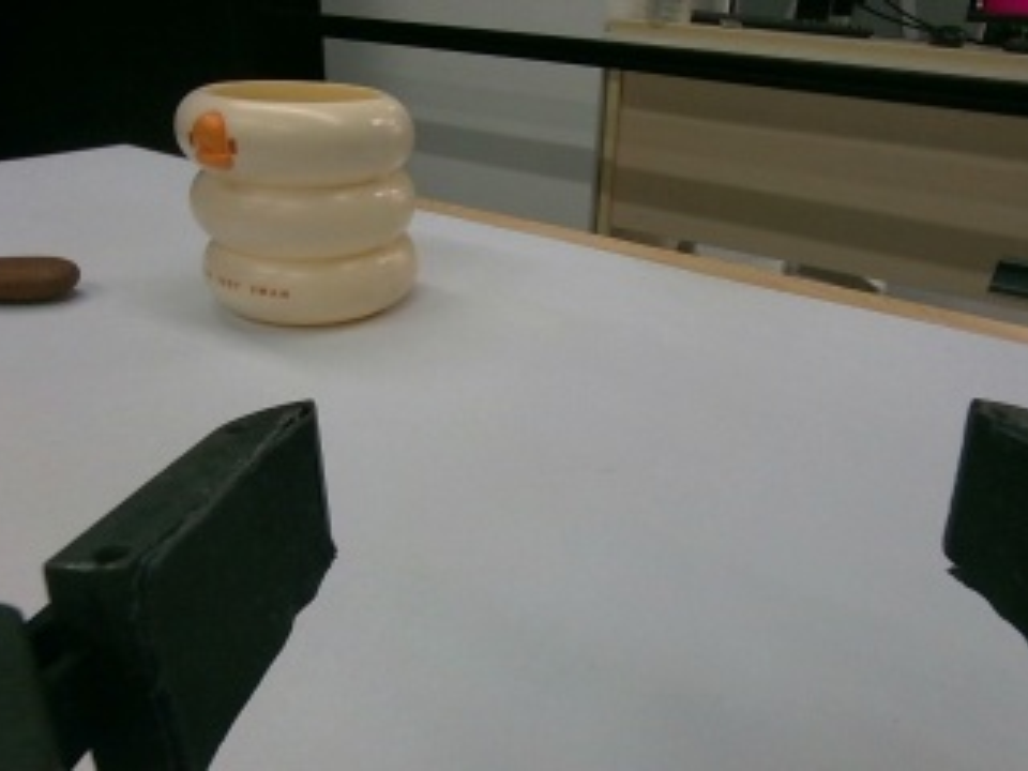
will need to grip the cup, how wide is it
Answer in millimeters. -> 98 millimeters
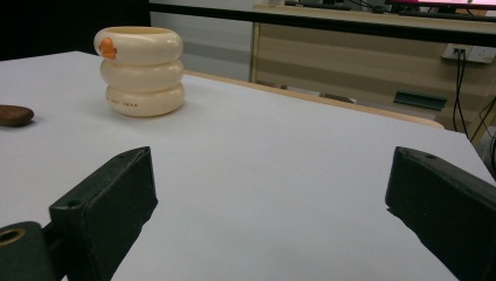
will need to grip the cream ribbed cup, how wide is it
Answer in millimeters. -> 98 millimeters
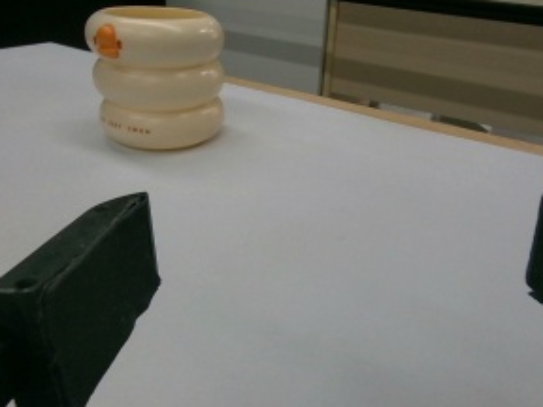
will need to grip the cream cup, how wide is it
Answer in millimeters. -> 99 millimeters
